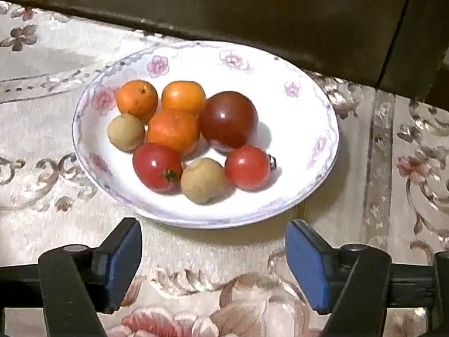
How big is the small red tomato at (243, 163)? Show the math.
Actual size ≈ 3.0 cm
Edge pixels: (229, 153), (267, 181)
Size in pixels = sqrt((267 - 229)^2 + (181 - 153)^2) = 47 px
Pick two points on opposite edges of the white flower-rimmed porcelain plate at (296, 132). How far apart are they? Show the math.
Actual size ≈ 17.5 cm
Edge pixels: (73, 129), (338, 140)
Size in pixels = sqrt((338 - 73)^2 + (140 - 129)^2) = 265 px
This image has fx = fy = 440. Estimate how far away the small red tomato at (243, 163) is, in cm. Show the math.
Distance = focal length * actual size / size in pixels = 440 * 3.0 / 47 = 28.1 cm
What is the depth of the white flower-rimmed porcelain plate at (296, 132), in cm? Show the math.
Distance = focal length * actual size / size in pixels = 440 * 17.5 / 265 = 29.1 cm
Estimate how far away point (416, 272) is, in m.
0.08
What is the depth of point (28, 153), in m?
0.30
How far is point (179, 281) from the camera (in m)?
0.23
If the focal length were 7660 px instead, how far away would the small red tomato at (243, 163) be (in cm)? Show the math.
Distance = focal length * actual size / size in pixels = 7660 * 3.0 / 47 = 488.9 cm
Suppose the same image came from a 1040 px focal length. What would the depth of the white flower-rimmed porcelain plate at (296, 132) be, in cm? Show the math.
Distance = focal length * actual size / size in pixels = 1040 * 17.5 / 265 = 68.7 cm
